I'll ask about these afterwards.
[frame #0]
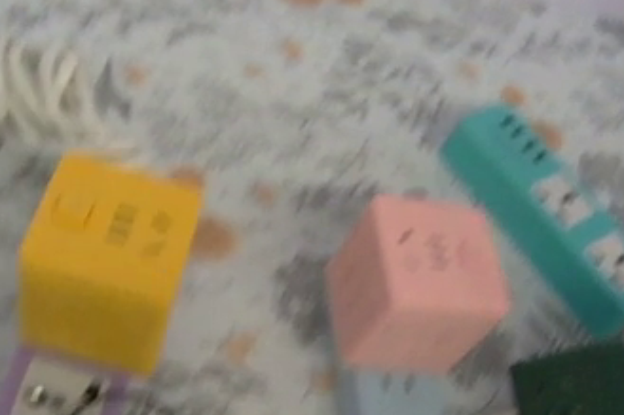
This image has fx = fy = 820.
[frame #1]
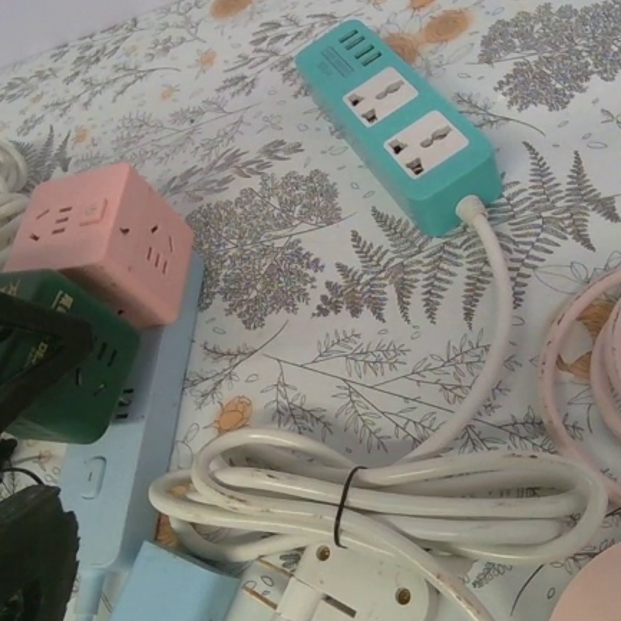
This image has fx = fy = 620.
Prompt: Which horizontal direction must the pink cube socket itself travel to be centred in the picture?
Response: Right

